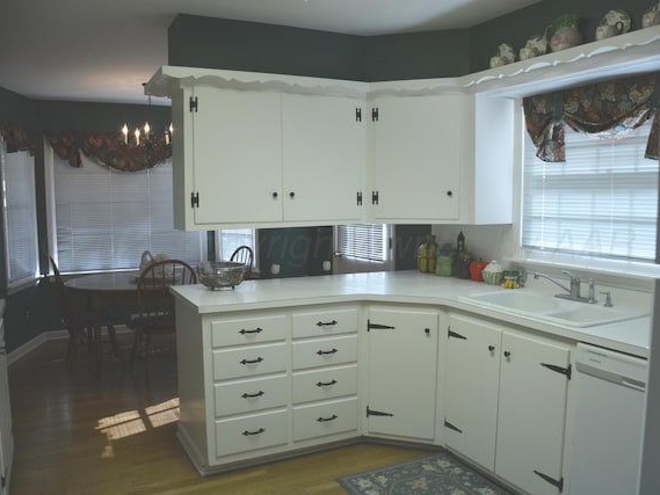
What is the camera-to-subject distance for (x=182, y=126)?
3.17 meters

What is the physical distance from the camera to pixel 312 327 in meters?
3.12

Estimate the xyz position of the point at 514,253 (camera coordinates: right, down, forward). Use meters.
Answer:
(1.12, 0.04, 3.51)

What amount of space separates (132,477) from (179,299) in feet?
3.09

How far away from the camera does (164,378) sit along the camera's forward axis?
465cm

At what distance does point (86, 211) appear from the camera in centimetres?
627

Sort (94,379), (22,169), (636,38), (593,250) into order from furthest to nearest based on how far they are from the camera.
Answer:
(22,169)
(94,379)
(593,250)
(636,38)

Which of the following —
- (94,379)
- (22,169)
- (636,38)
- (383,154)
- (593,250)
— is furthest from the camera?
(22,169)

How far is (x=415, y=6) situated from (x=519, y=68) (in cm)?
65

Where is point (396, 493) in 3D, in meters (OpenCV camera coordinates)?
(0.32, 1.18, 2.79)

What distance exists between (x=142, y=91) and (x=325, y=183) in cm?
290

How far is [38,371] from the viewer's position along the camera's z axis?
16.1 feet

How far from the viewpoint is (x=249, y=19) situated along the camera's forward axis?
3331 mm

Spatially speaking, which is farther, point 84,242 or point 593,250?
point 84,242

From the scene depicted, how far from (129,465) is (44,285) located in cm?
357

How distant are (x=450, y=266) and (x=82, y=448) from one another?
8.10 ft

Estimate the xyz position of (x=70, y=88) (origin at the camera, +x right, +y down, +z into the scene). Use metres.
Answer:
(-2.39, -1.46, 5.39)

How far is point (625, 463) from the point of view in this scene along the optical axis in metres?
2.13

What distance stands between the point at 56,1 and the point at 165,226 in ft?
12.4

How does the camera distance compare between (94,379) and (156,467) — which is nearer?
(156,467)

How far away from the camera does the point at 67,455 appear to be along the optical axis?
327cm

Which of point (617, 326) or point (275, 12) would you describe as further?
point (275, 12)

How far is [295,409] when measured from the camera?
10.2 ft
